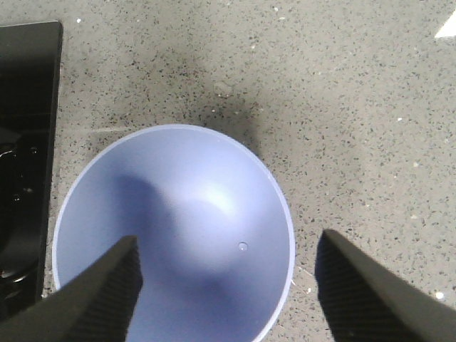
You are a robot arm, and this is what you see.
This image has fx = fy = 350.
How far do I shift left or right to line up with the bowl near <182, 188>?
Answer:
1.4 inches to the left
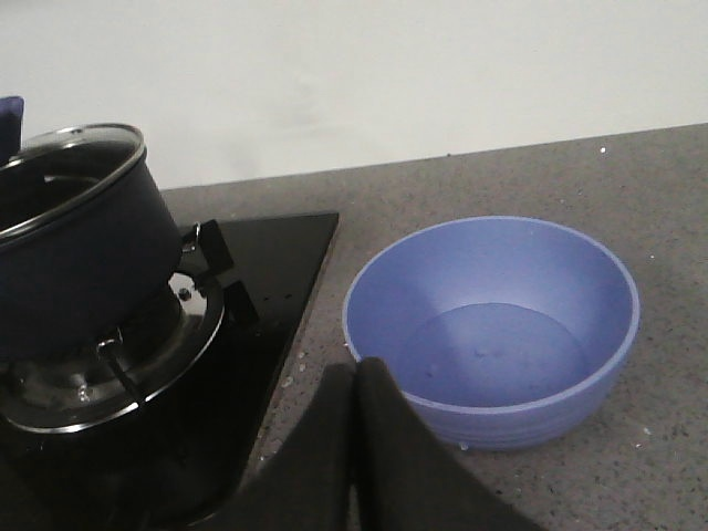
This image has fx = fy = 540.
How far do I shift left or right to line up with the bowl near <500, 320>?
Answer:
3.7 inches to the right
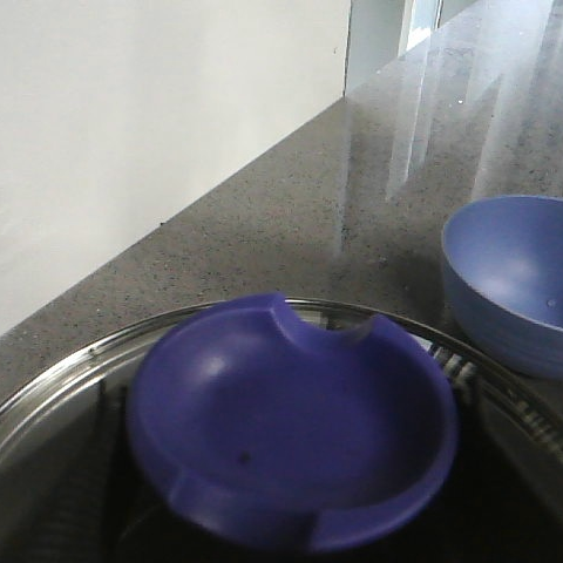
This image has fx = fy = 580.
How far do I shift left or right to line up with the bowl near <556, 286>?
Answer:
7.6 inches to the right
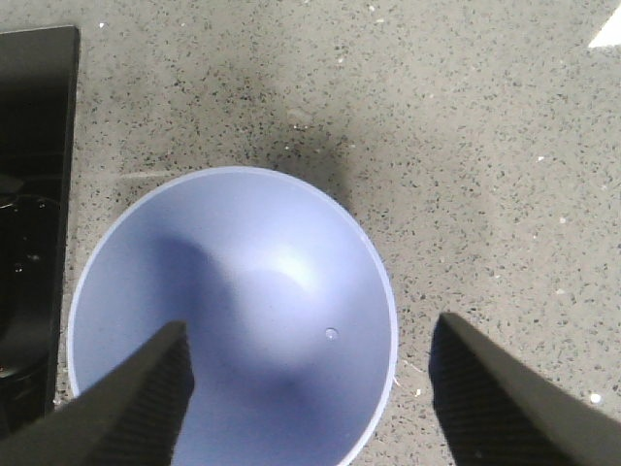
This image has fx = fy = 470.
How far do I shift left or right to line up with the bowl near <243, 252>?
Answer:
1.6 inches to the left
